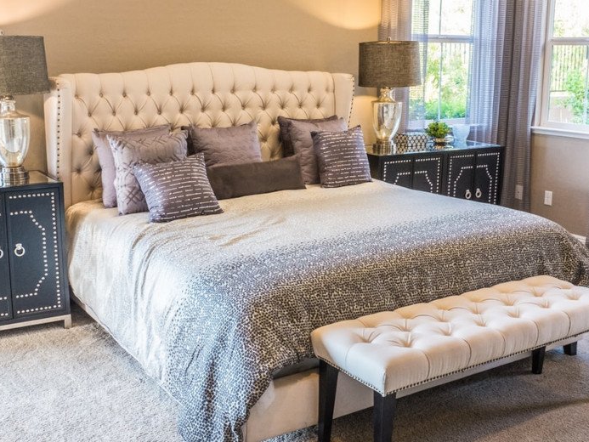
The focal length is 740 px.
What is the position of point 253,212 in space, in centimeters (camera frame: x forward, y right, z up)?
(367, -20, 4)

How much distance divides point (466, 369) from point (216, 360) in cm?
85

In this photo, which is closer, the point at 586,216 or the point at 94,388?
the point at 94,388

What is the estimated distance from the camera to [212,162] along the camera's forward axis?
4.08 metres

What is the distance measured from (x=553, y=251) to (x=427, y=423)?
105cm

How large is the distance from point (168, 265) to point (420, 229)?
113 cm

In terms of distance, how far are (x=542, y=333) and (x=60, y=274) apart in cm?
233

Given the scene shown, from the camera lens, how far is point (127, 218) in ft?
11.7

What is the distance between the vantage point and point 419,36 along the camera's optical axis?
522cm

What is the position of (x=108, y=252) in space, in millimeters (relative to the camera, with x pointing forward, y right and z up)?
(3439, -870, -145)

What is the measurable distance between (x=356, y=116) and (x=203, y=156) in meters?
1.65

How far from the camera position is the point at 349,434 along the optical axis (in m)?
2.76

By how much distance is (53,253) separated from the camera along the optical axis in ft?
12.1

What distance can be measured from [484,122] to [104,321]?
3.43 meters

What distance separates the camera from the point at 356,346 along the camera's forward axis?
95.1 inches

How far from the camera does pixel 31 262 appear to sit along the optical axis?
3644 mm

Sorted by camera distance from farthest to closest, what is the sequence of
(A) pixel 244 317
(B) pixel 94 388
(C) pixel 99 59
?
1. (C) pixel 99 59
2. (B) pixel 94 388
3. (A) pixel 244 317

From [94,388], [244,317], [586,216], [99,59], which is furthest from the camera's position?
[586,216]

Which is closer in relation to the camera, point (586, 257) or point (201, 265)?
point (201, 265)

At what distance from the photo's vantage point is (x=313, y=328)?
2.61m

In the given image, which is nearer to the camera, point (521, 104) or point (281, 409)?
point (281, 409)

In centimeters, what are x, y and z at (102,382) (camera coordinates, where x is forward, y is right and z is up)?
(318, -83, -70)

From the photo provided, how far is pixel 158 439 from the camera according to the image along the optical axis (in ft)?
8.88
